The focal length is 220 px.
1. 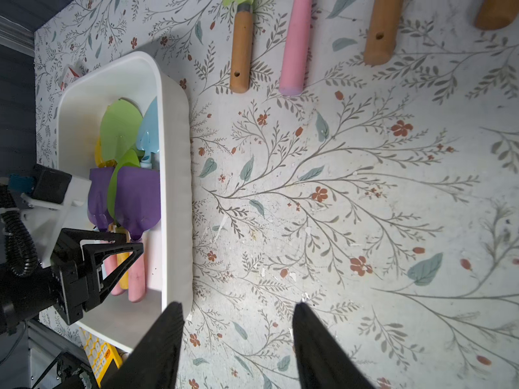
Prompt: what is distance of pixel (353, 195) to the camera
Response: Roughly 22.8 cm from the viewpoint.

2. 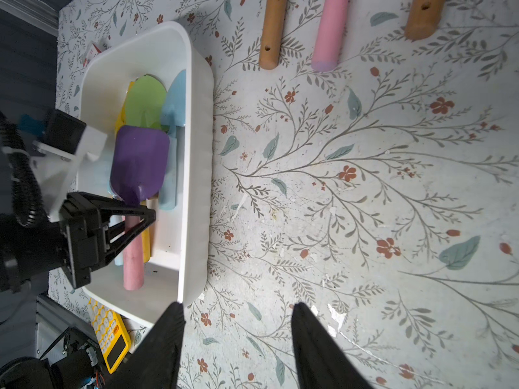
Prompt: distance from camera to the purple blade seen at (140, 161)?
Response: The purple blade seen at (140, 161) sits about 26.0 cm away.

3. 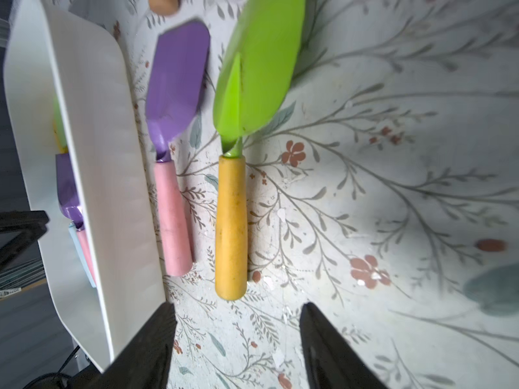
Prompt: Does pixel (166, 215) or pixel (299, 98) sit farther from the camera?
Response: Pixel (166, 215) is deeper.

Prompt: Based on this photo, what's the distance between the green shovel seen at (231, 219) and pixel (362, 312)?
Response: Around 9.3 cm.

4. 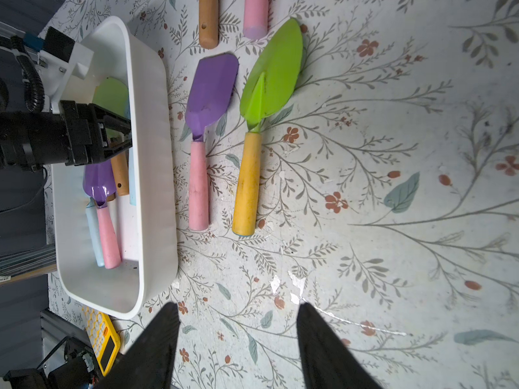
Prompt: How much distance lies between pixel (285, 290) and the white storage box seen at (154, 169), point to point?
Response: They're about 20.1 cm apart.

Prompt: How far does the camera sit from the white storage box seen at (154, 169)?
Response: It's 25.8 cm away.

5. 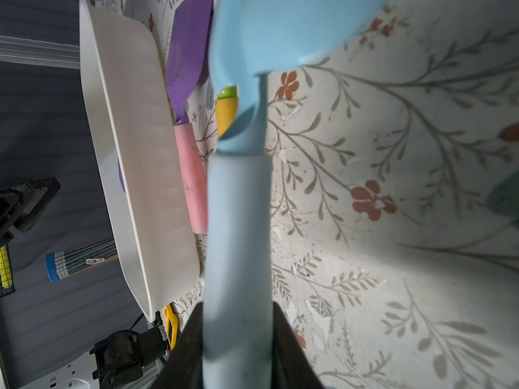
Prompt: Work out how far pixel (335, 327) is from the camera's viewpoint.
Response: Estimated at 14.1 cm.

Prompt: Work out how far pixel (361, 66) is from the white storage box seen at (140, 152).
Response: About 20.6 cm.

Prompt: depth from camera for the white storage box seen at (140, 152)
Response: Around 21.7 cm.

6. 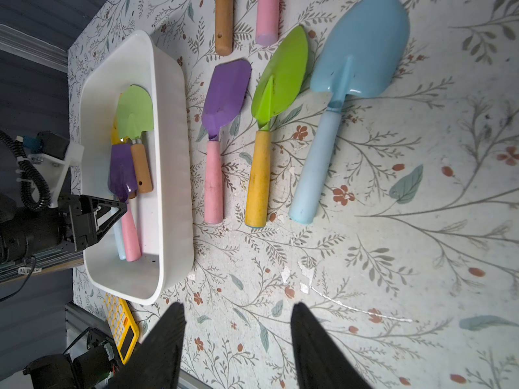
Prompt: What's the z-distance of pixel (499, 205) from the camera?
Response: Somewhere near 17.1 cm.

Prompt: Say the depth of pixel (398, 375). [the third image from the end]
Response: Pixel (398, 375) sits about 19.4 cm away.

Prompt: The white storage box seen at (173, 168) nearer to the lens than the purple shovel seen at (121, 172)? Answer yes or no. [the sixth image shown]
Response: Yes

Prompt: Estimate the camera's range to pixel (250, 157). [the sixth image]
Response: I'd estimate 27.6 cm.

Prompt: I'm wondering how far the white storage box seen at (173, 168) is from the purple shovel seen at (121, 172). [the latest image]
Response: approx 15.1 cm

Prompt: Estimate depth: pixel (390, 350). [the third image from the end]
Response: Approximately 19.6 cm.

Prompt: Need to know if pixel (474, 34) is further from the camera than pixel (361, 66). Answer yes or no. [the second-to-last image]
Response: No

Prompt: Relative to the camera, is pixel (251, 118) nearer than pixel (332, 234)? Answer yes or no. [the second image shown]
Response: No

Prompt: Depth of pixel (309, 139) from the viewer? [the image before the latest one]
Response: Around 12.9 cm.

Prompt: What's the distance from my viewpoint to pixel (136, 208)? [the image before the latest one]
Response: About 20.9 cm.

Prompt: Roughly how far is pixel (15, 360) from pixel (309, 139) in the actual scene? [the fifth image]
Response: That's roughly 91.3 cm.

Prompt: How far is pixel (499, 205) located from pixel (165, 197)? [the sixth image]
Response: approx 30.1 cm

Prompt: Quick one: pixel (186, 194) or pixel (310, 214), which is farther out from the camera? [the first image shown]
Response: Pixel (186, 194), it's more distant.

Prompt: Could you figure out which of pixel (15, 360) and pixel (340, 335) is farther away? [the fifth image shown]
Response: Pixel (15, 360) is the more distant one.

